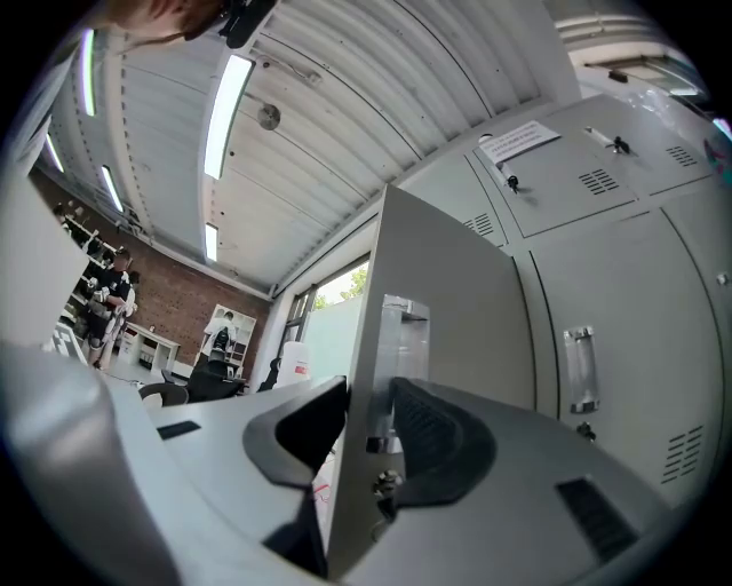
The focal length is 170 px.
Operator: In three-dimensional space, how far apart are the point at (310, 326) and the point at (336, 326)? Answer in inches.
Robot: About 33.0 in.
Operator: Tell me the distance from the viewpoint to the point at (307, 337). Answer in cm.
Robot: About 264.8 cm.
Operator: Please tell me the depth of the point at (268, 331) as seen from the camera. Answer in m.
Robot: About 3.545 m.
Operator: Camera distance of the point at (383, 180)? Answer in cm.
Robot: About 163.6 cm.
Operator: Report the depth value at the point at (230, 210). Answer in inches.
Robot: About 81.4 in.
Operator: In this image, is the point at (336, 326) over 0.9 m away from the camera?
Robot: Yep.
